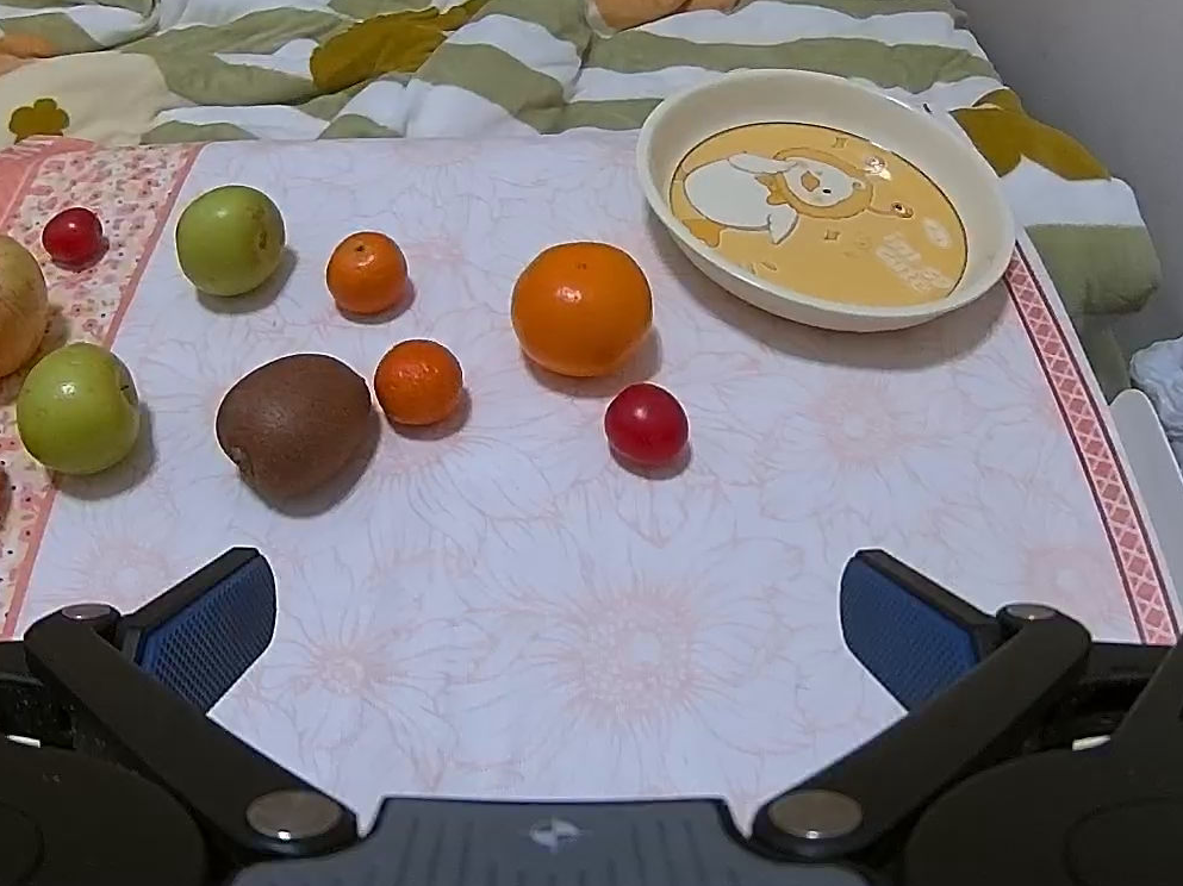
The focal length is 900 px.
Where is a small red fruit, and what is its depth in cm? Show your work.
Pixel: (647, 428)
Opposite edges: (616, 397), (677, 457)
Size in pixels = √((677 − 616)² + (457 − 397)²) = 86 px
Physical size ≈ 3.4 cm
Depth = focal length × physical size / size in pixels = 900 × 3.4 / 86 = 35.6 cm
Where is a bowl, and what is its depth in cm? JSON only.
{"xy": [833, 203], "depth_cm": 46.4}
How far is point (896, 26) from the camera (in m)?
0.954
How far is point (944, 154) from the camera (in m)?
0.468
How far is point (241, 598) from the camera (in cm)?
11.8
